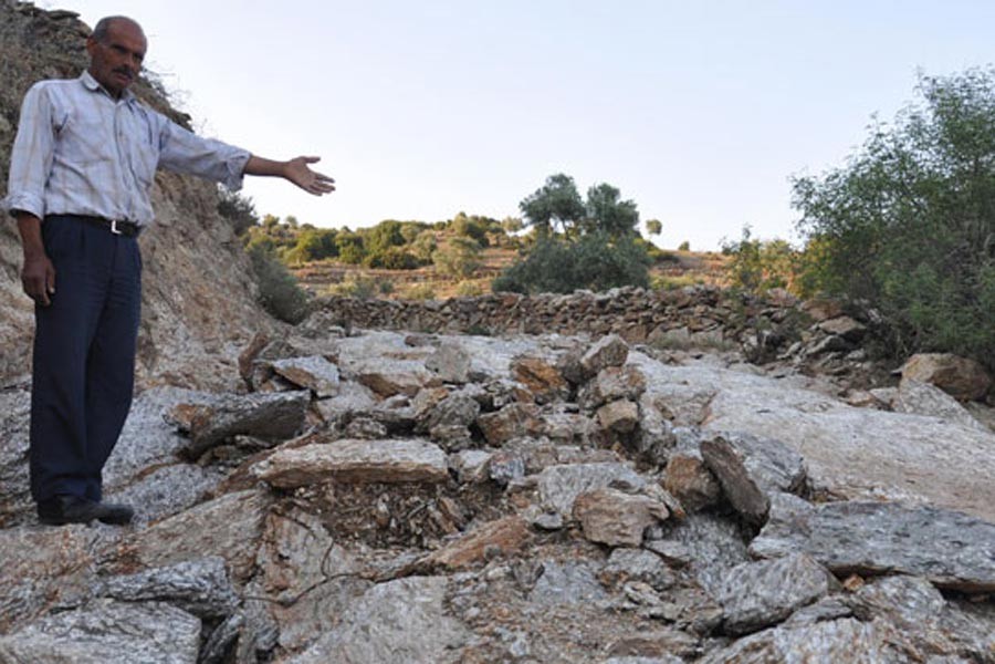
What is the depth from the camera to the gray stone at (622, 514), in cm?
208.4
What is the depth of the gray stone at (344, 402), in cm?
363.3
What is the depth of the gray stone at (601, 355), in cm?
396.7
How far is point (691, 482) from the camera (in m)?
2.262
